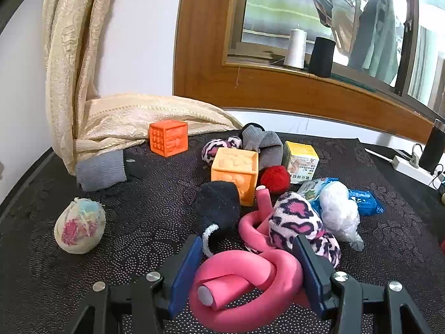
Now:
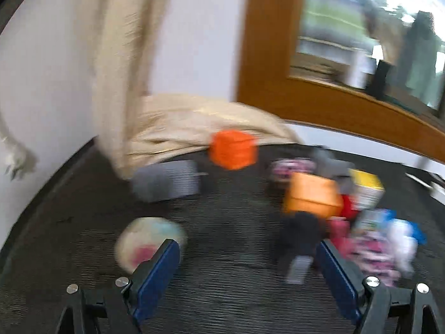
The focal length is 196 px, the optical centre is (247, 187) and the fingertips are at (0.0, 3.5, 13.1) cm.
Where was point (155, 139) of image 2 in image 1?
[99, 136]
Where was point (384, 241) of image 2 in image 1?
[316, 206]
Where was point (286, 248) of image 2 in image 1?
[200, 218]
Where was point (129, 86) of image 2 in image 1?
[73, 88]
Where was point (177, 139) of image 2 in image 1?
[119, 134]
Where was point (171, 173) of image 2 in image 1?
[107, 163]
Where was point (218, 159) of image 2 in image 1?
[155, 148]
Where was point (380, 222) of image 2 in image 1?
[318, 189]
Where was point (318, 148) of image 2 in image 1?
[248, 126]
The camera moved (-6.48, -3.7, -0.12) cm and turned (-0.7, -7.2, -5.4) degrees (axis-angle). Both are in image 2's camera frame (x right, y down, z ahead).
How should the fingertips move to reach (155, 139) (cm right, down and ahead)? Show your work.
In image 1: (99, 136)
Lens distortion: too large to triangulate
Depth ~ 30.8 cm
Right of the camera ~ -16.1 cm
Down from the camera ~ -8.3 cm
From the fingertips = (right, down, depth) - fingertips = (-16.1, -8.3, 30.8) - (0.0, 3.5, 13.1) = (-16.1, -11.8, 17.7) cm
Would the fingertips close on that exact spot? no
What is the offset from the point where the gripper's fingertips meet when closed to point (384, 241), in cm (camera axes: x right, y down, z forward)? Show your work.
In image 1: (316, 206)
Lens distortion: too large to triangulate
Depth ~ 15.7 cm
Right of the camera ~ 13.9 cm
Down from the camera ~ 5.5 cm
From the fingertips = (right, down, depth) - fingertips = (13.9, 5.5, 15.7) - (0.0, 3.5, 13.1) = (13.9, 2.0, 2.6) cm
Would the fingertips close on that exact spot? no
